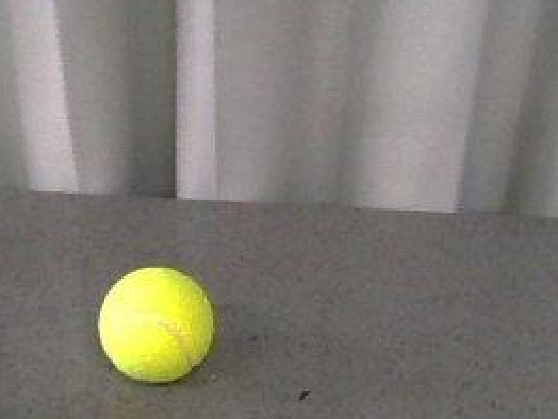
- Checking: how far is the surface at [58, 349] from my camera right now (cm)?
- I'd say 52.3 cm.
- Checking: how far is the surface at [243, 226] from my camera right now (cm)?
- I'd say 66.3 cm.
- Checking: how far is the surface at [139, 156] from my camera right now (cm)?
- I'd say 71.3 cm.
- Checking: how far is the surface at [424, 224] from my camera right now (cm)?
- I'd say 68.4 cm.
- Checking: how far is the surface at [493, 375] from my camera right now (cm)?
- I'd say 52.8 cm.
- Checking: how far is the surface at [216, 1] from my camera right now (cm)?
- I'd say 61.0 cm.
